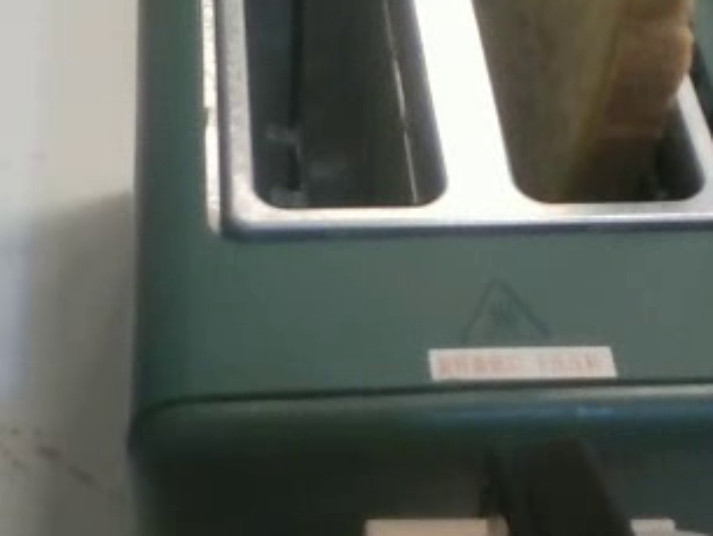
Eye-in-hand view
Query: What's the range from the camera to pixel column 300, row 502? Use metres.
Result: Around 0.230 metres
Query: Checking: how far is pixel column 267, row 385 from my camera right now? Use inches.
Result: Around 8.8 inches
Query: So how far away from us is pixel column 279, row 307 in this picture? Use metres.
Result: Around 0.234 metres
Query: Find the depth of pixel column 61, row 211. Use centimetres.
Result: Around 46.0 centimetres
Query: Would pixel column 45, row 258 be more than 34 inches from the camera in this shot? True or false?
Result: False
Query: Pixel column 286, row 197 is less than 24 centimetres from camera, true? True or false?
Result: False
